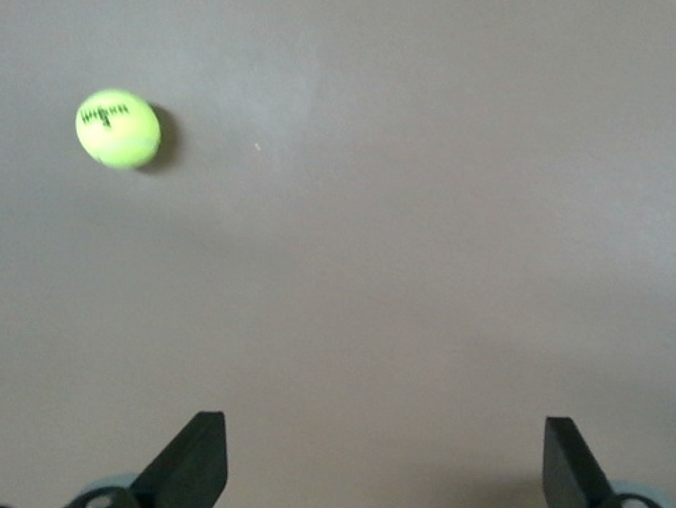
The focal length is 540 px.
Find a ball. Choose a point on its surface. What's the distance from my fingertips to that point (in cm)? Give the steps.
Where the fingertips would meet: pixel (385, 446), depth: about 16.4 cm
Ball: pixel (116, 124), depth: about 47.6 cm
Ahead = object depth - fingertip depth = 47.6 - 16.4 = 31.2 cm
Right of the fingertips: about -25.9 cm
Down from the fingertips: about -16.6 cm
Total distance = sqrt(ahead^2 + right^2 + down^2) = sqrt(31.2^2 + (-25.9)^2 + (-16.6)^2) = 43.8 cm
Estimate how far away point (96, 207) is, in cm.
54.3
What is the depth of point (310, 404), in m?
0.554
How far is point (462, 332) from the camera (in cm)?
54.0
